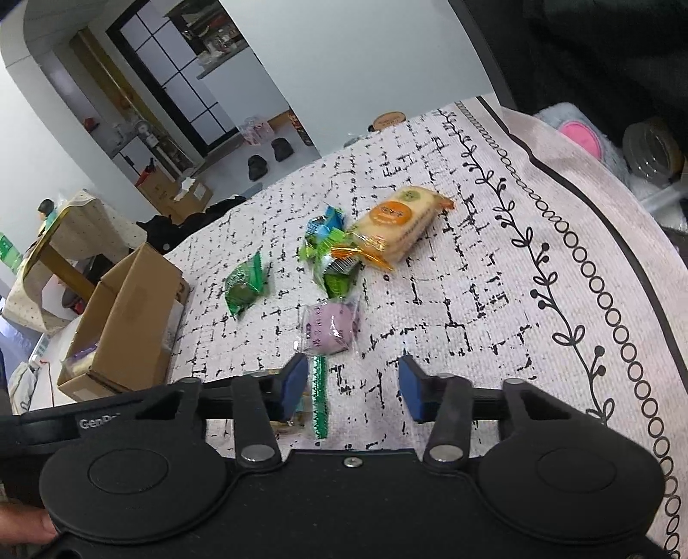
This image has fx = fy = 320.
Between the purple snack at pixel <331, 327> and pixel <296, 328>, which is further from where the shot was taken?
pixel <296, 328>
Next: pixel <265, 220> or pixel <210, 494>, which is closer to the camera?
pixel <210, 494>
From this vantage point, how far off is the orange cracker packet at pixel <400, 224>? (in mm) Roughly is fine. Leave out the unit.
232
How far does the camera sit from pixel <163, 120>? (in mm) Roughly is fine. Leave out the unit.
2544
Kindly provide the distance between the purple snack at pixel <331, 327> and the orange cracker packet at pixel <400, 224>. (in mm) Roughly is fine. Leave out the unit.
91
